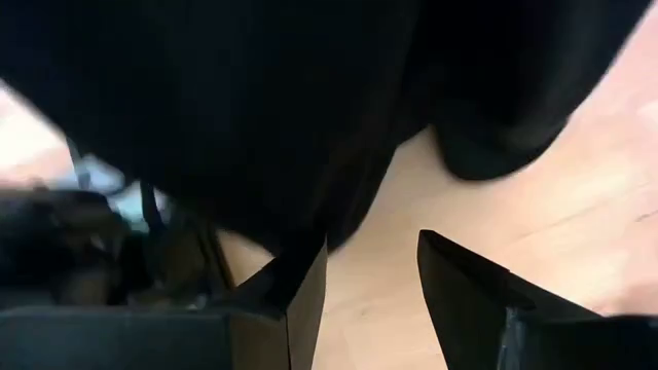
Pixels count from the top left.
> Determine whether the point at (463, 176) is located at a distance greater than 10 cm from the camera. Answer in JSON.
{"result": true}
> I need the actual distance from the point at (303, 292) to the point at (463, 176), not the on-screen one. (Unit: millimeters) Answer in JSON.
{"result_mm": 170}
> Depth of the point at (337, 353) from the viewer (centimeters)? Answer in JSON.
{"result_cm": 22.4}
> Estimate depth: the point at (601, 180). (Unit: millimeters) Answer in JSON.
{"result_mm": 205}
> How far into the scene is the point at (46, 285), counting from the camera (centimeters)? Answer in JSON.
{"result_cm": 10.4}
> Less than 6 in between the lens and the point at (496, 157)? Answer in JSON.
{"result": false}
